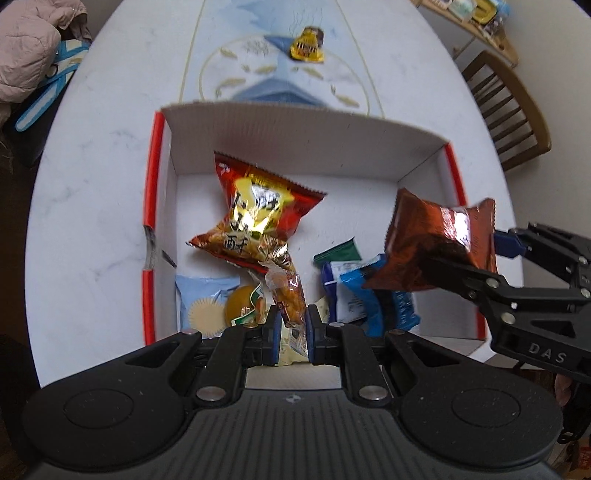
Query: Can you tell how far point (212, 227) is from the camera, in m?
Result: 0.270 m
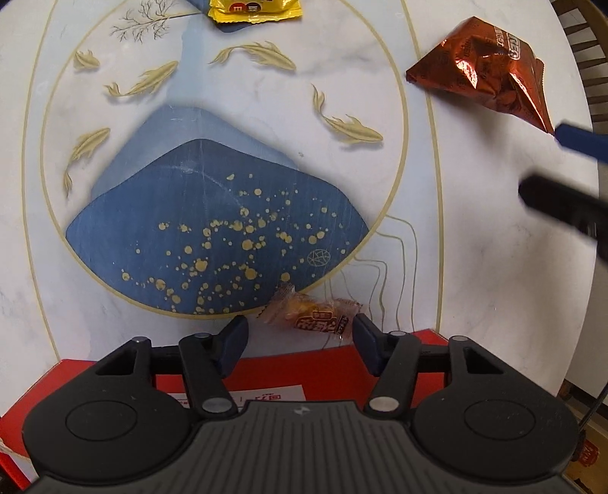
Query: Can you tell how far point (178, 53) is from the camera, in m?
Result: 0.130 m
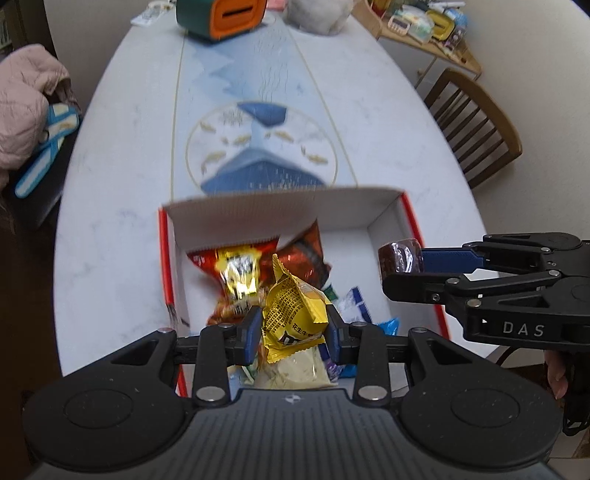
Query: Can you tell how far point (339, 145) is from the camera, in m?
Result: 0.468 m
